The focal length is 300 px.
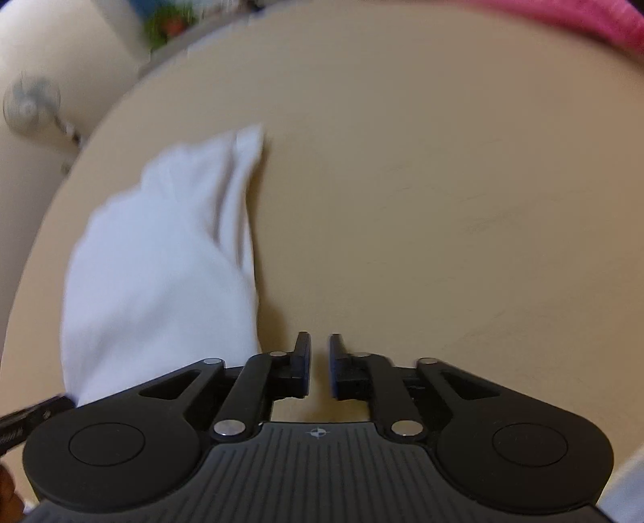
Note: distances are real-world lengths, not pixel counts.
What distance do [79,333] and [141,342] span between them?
0.095 m

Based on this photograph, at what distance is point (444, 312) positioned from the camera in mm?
159

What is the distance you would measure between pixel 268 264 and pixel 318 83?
0.938 feet

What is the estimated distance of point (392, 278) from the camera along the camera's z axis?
0.596 feet

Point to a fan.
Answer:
(30, 105)

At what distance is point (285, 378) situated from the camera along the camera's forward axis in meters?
0.093

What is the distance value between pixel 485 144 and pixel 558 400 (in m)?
0.203

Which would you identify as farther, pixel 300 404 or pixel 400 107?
pixel 400 107

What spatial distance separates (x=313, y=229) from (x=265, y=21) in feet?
3.386

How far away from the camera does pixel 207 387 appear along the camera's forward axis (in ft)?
0.254

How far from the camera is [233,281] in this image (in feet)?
0.541

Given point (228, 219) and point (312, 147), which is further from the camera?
point (312, 147)

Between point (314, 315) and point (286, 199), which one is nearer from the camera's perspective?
point (314, 315)

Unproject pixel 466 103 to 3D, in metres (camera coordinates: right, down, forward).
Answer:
(0.145, -0.169, 0.247)

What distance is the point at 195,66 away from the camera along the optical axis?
0.706 metres

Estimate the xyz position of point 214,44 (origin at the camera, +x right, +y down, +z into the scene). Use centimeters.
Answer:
(-40.0, -83.3, 83.2)

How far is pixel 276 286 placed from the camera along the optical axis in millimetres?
206

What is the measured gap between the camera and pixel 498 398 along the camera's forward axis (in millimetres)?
62
